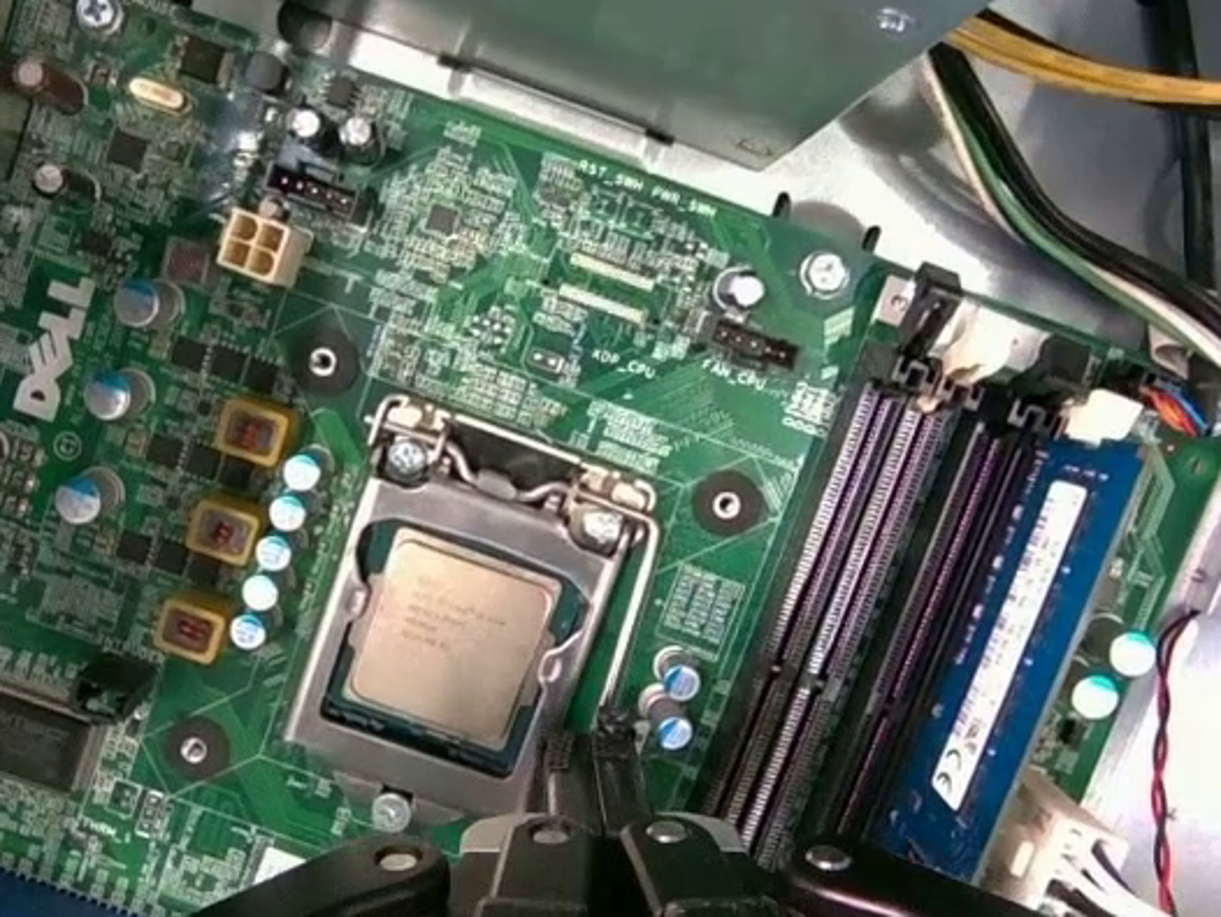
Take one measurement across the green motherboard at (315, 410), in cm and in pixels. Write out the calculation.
Physical span ≈ 15.8 cm
Endpoints: (139, 914), (425, 96)
Apparent span = sqrt((425 - 139)^2 + (914 - 96)^2) = 867 px
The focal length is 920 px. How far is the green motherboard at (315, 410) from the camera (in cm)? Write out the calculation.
Distance = focal length * physical span / apparent span = 920 * 15.8 / 867 = 16.8 cm
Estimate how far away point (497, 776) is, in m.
0.162
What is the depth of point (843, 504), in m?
0.158
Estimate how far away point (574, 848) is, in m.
0.102
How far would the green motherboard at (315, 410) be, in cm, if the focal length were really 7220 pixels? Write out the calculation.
Distance = focal length * physical span / apparent span = 7220 * 15.8 / 867 = 131.6 cm
